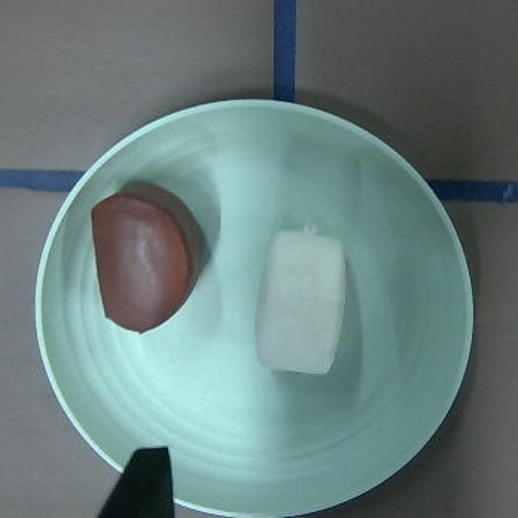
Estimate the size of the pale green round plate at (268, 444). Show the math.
Physical span ≈ 19.9 cm
Opposite edges: (36, 308), (472, 308)
Span in the image = 472 - 36 = 436 px
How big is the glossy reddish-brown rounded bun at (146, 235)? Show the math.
Physical span ≈ 6.3 cm
Opposite edges: (141, 183), (157, 325)
Span in the image = sqrt((157 - 141)^2 + (325 - 183)^2) = 143 px
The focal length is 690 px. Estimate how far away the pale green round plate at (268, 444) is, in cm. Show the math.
Depth = focal length * physical span / span in the image = 690 * 19.9 / 436 = 31.5 cm
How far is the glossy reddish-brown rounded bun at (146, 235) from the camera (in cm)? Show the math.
Depth = focal length * physical span / span in the image = 690 * 6.3 / 143 = 30.4 cm
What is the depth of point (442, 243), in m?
0.315
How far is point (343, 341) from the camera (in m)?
0.343
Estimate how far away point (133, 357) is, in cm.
33.9
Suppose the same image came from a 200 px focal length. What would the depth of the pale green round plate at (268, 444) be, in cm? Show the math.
Depth = focal length * physical span / span in the image = 200 * 19.9 / 436 = 9.1 cm
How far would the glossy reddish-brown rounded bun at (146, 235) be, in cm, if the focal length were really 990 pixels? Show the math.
Depth = focal length * physical span / span in the image = 990 * 6.3 / 143 = 43.6 cm
